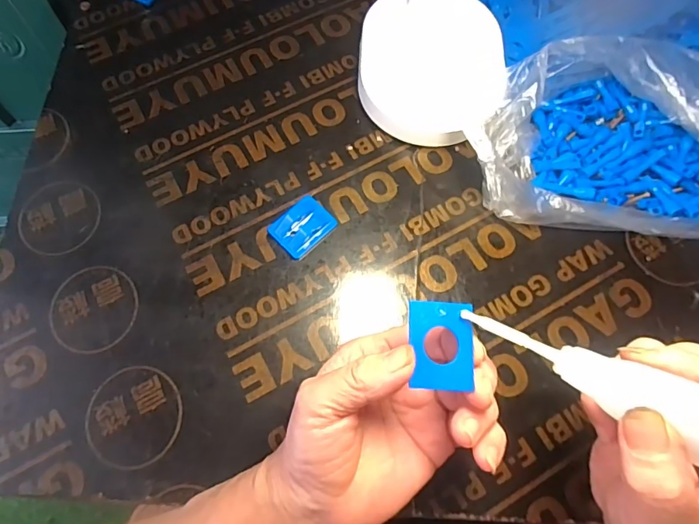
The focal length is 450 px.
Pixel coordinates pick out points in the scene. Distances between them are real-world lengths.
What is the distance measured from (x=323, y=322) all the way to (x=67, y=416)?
182 mm

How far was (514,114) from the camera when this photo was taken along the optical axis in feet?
1.127

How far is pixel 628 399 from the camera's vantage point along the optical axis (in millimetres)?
203

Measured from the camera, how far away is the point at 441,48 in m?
0.390

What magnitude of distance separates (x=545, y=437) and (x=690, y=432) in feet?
0.450

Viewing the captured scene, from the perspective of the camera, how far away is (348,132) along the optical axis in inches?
15.00

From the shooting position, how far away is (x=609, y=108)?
1.302ft

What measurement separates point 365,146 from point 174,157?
0.159m

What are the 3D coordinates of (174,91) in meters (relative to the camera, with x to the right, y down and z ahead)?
(-0.154, -0.151, 0.378)

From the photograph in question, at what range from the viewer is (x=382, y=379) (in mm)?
219

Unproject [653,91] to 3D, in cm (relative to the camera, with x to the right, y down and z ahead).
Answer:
(22.9, -13.1, 36.2)

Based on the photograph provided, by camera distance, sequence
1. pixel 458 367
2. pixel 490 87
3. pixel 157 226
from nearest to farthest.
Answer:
1. pixel 458 367
2. pixel 157 226
3. pixel 490 87

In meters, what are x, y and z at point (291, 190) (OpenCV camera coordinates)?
(-0.048, -0.058, 0.358)

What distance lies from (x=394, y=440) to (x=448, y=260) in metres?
0.144

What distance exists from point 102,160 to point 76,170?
0.073 feet

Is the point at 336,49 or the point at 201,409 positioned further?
the point at 336,49

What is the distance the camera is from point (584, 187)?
373 mm

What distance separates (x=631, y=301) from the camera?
356 mm

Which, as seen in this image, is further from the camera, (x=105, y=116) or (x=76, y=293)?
(x=105, y=116)

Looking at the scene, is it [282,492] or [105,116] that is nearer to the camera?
[282,492]

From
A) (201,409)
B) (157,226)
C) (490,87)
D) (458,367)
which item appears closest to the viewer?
(458,367)

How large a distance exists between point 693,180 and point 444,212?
0.625 feet

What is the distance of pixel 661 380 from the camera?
19.9cm
